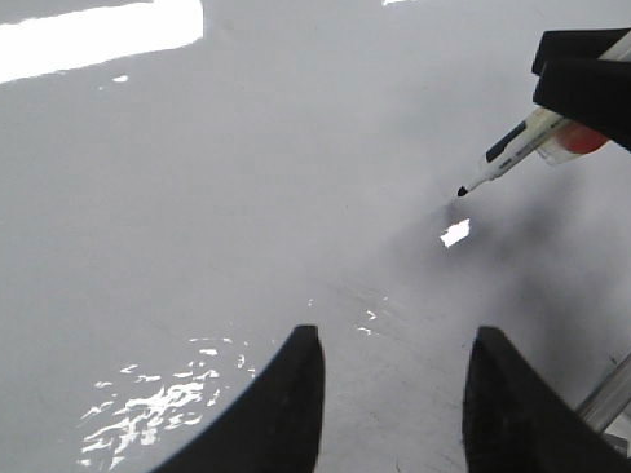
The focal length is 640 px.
Q1. Would a 4.7 inches advance along the gripper axis leave the fingertips short of the level of the marker located at <516, 144>? Answer yes or no.
A1. yes

Q2. Looking at this image, would you say the board located at <246, 164> sits within 20 inches of the gripper's fingertips in a direct line? Answer yes or no.
A2. yes

Q3. With the marker located at <516, 144> as the goal, is the required motion of the board located at <246, 164> to the left or to the right in the image?
A3. right

